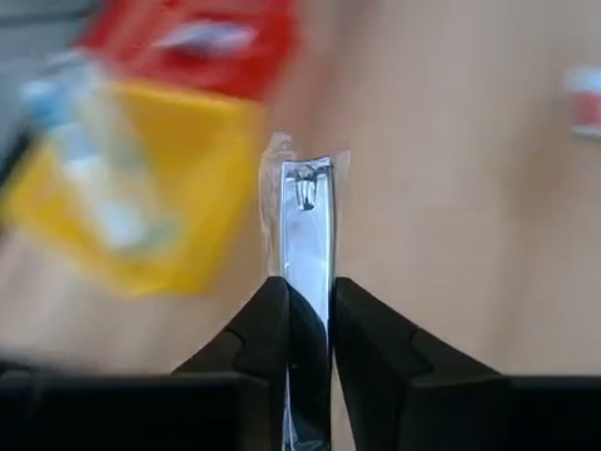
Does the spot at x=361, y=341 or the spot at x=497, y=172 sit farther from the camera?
the spot at x=497, y=172
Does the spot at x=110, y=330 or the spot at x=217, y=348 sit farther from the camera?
the spot at x=110, y=330
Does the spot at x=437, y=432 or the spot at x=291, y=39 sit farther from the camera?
the spot at x=291, y=39
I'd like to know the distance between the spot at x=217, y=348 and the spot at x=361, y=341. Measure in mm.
27 mm
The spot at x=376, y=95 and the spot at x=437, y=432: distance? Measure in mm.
238 mm
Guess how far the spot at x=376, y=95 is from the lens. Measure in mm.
260 mm
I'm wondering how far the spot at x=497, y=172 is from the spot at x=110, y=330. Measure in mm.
246 mm
